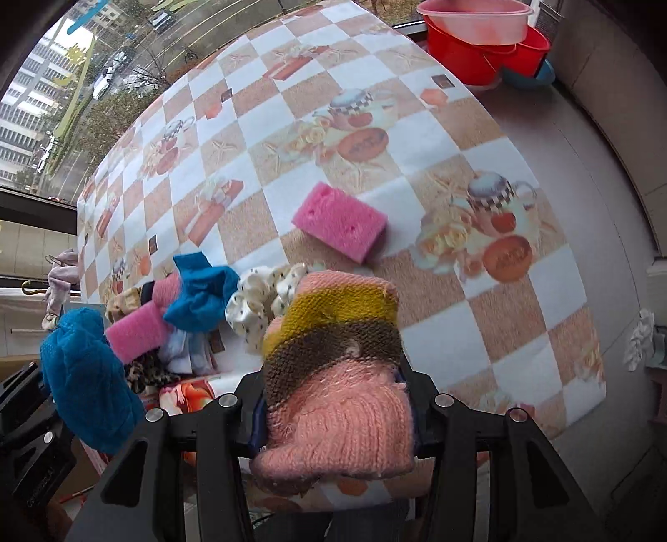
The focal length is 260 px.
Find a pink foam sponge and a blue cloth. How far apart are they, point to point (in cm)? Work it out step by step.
Pink foam sponge: at (334, 217), depth ~ 20.9 cm
Blue cloth: at (207, 288), depth ~ 21.7 cm
Offset across the image ~ 13.2 cm
Depth offset = 21.7 - 20.9 = 0.8 cm
Straight-line distance = sqrt(offset across the image**2 + depth offset**2) = sqrt(13.2**2 + 0.8**2) = 13.2 cm
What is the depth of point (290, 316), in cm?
9.3
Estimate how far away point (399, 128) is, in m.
0.222
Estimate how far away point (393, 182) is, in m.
0.222
